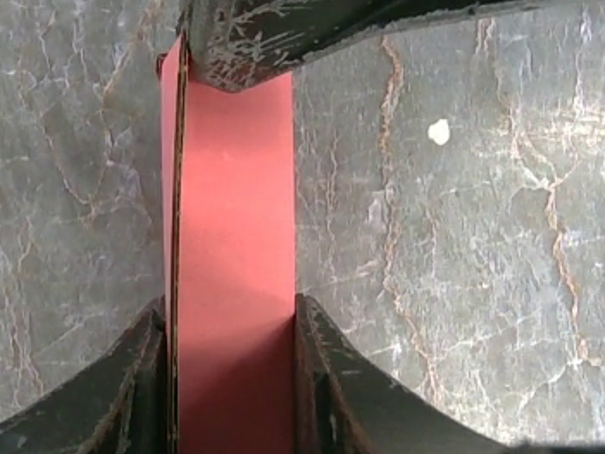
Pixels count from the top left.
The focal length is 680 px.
Which is the closer of the two, the point at column 283, row 164 or the point at column 528, row 132? Answer in a sentence.
The closer one is the point at column 283, row 164.
Where along the depth axis is the point at column 266, row 430, counting from the camera in cm? No need to be exact. Tell me briefly.
About 13 centimetres from the camera.
Compared with the point at column 138, row 18, is the point at column 106, row 396 farther from the camera?
nope
Distance from camera to the point at column 157, row 157 minus distance to the point at column 309, row 309: what is it in cm? No need to be exact. Answer in a sentence.
Depth difference is 8 centimetres.
Distance from the point at column 283, row 164 to the point at column 266, row 430 in cm? No need to be exact. Tell me briefly.
Looks like 5 centimetres.
Q: distance between the point at column 106, row 396 and the point at column 138, row 18 in cm? No need to be exact. Tell me briefly.
Best guess: 15 centimetres.
